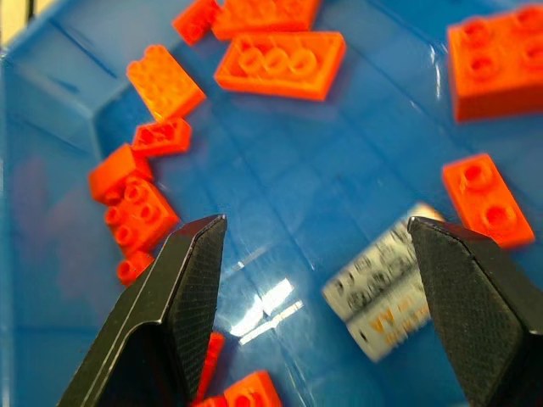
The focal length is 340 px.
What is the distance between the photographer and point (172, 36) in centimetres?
22.4

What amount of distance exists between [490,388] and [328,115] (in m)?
0.126

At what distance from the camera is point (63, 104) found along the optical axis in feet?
0.740

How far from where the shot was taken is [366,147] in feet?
0.487

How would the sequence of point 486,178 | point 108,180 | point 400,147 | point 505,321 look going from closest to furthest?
point 505,321 → point 486,178 → point 400,147 → point 108,180

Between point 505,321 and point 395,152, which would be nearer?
point 505,321

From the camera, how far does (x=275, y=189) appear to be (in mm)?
159

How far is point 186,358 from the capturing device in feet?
0.218

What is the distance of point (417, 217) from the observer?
0.098 m

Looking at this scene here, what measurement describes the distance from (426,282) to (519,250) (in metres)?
0.043

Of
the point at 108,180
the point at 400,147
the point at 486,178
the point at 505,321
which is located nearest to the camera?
the point at 505,321

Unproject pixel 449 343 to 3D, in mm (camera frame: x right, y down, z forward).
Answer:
(43, 34, 79)

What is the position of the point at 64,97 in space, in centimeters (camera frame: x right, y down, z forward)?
(-13.7, -7.2, 22.4)

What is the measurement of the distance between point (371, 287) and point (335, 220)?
0.033m

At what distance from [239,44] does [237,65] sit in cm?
1.2

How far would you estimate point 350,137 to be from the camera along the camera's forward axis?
0.153m

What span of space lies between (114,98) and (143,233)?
123mm

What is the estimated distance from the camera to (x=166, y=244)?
0.253 ft

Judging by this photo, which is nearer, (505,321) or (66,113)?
(505,321)

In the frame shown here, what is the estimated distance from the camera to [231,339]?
0.140 m

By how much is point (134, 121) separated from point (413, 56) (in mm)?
170

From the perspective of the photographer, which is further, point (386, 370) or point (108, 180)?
point (108, 180)

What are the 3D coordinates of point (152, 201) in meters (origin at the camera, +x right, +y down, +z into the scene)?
(-0.060, -0.001, 0.174)
